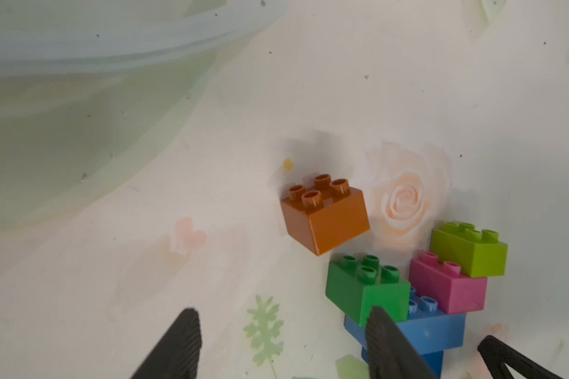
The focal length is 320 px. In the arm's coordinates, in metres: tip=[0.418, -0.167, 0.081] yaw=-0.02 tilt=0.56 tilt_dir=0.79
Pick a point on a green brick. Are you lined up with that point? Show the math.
Green brick: at (364, 285)
Where the gripper would land: (226, 239)
Gap right in the image ≈ 0.064 m
Gap up in the image ≈ -0.024 m
Image right, in the arm's axes = (cos(yaw), sin(yaw)) = (cos(-0.02), sin(-0.02)) = (1.000, -0.020)
Image up, in the arm's axes = (-sin(yaw), cos(yaw)) = (0.020, 1.000)
Move = gap right × image right + gap up × image up = 0.064 × (1.000, -0.020) + (-0.024) × (0.020, 1.000) = (0.064, -0.025) m
New position = tip + move = (0.418, -0.167) + (0.064, -0.025) = (0.482, -0.192) m
Distance to move = √(0.064² + (-0.025)²) = 0.069 m
Lined up (within 0.02 m)? 0.069 ≥ 0.02, so no
